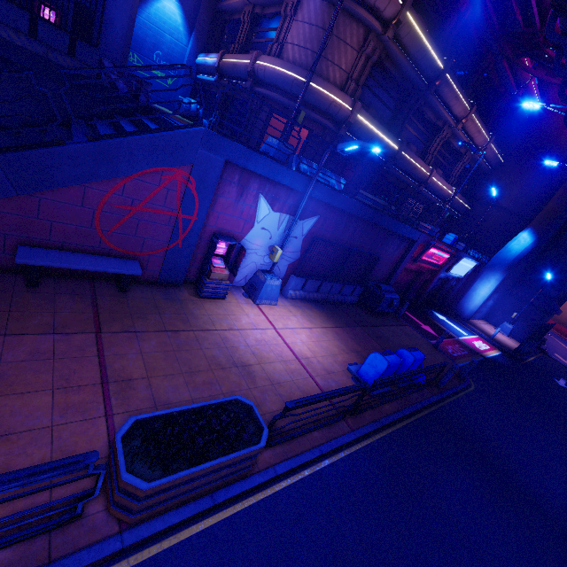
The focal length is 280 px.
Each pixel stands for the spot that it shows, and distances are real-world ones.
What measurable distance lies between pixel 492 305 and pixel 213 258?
2759 cm

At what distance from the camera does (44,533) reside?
3309mm

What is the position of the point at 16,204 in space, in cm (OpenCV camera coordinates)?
(-569, -169, 604)

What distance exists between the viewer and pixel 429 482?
681cm

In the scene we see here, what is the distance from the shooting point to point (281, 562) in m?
4.21

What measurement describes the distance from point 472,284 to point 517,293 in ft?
21.0

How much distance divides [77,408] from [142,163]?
17.7ft

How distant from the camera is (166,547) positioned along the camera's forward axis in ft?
12.5

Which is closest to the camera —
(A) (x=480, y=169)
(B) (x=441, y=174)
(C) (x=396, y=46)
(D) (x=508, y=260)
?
(C) (x=396, y=46)

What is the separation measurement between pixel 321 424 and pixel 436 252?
14626 mm

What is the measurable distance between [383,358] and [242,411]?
16.2ft

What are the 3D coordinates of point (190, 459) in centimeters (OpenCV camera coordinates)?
(-130, 245, 394)

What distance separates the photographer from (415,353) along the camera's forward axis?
31.8 ft

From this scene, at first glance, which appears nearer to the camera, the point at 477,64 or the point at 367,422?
the point at 367,422

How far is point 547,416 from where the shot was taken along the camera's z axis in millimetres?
13617

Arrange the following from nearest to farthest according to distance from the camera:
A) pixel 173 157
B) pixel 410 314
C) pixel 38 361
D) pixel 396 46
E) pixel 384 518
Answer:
1. pixel 38 361
2. pixel 384 518
3. pixel 173 157
4. pixel 396 46
5. pixel 410 314

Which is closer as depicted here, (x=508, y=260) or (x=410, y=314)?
(x=410, y=314)

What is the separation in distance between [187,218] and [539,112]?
108 feet

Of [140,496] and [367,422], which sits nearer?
[140,496]

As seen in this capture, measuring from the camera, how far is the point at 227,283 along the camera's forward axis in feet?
30.7

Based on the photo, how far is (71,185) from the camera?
249 inches

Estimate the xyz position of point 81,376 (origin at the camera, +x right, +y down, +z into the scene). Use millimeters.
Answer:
(-3652, 1694, 5137)

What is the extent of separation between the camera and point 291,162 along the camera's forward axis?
9.87 metres
